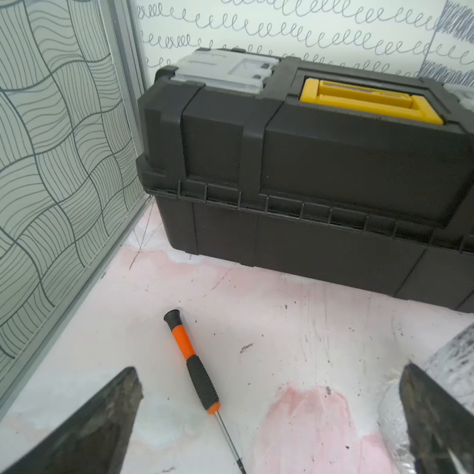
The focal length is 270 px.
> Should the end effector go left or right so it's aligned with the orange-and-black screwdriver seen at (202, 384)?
left
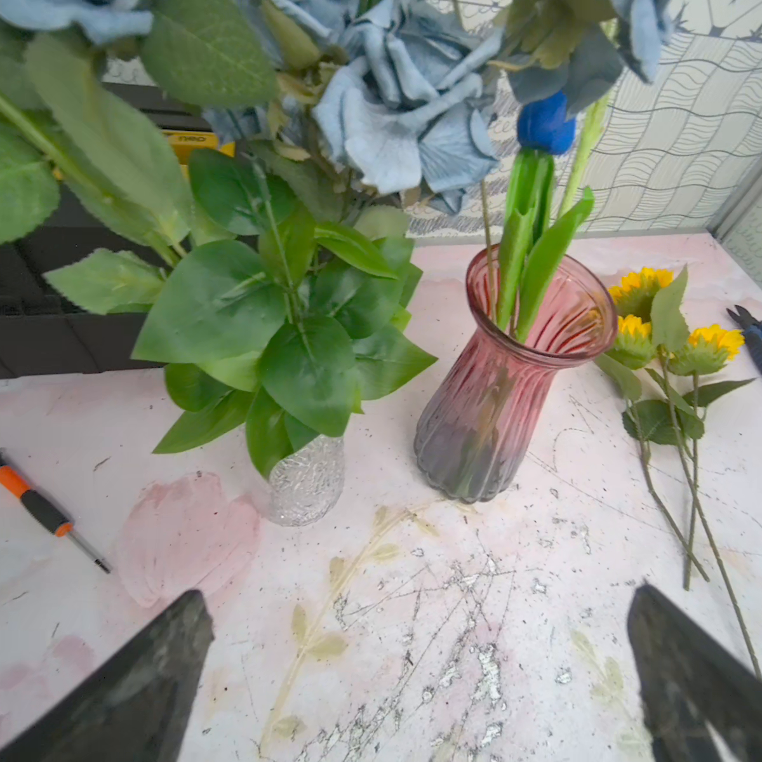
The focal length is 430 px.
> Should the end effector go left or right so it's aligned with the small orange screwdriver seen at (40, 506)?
left
